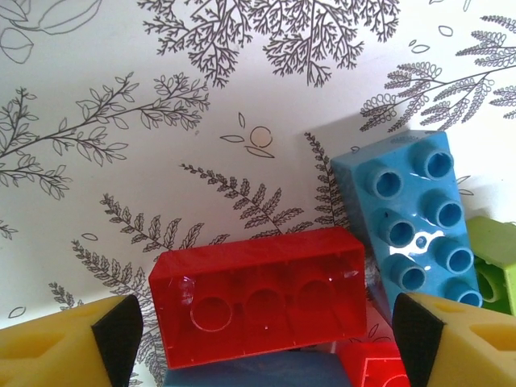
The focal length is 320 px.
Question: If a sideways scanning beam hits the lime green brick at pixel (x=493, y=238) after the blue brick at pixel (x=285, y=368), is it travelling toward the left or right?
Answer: right

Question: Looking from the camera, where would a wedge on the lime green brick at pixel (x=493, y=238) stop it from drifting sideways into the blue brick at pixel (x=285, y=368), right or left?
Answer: left

